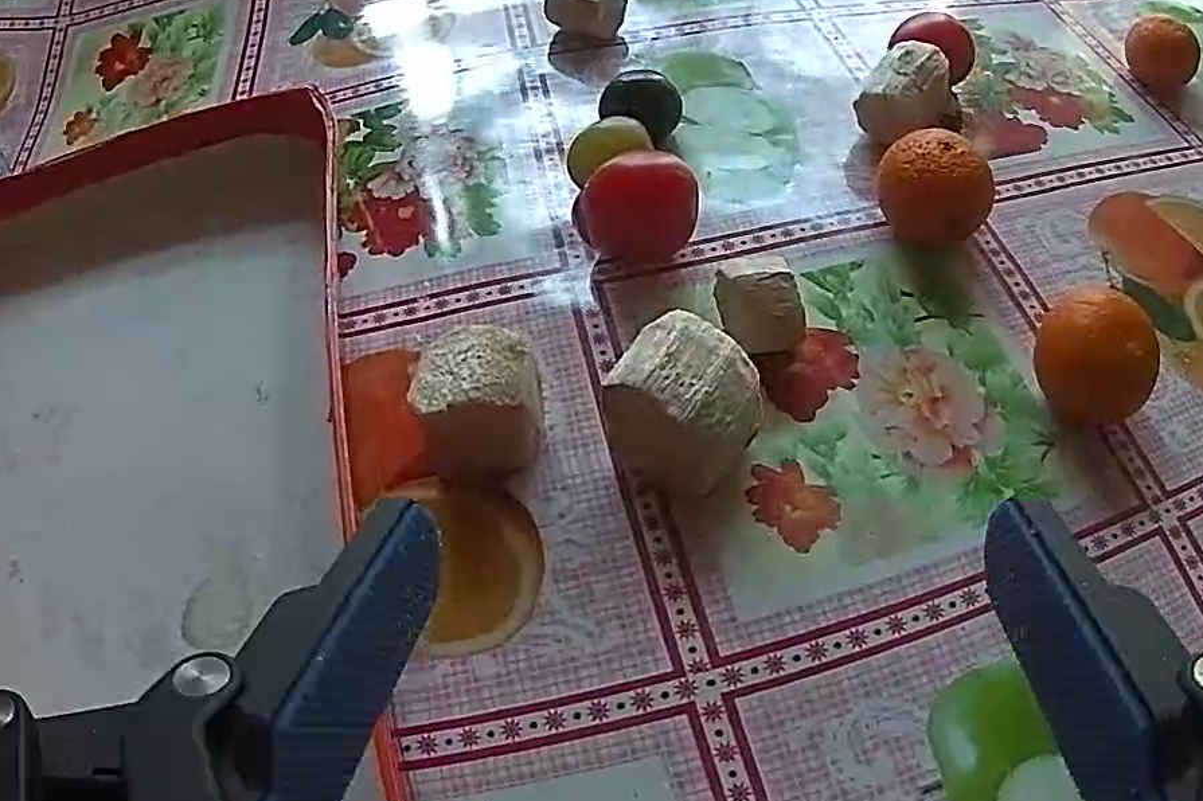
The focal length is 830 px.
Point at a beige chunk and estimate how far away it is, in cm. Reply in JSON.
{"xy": [680, 399], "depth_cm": 17.6}
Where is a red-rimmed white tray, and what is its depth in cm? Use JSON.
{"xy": [82, 454], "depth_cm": 18.6}
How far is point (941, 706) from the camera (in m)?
0.157
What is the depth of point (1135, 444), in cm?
20.1
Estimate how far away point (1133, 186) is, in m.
0.272
